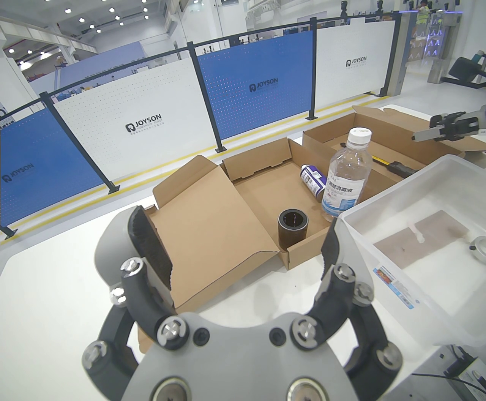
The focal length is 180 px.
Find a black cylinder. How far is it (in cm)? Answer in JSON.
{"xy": [292, 220], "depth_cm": 32.5}
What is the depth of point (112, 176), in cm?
224.7
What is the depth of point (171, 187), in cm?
48.8
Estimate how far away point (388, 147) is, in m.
0.52
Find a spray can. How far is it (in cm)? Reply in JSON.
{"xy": [311, 176], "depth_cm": 42.5}
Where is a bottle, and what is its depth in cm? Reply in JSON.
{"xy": [350, 167], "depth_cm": 28.1}
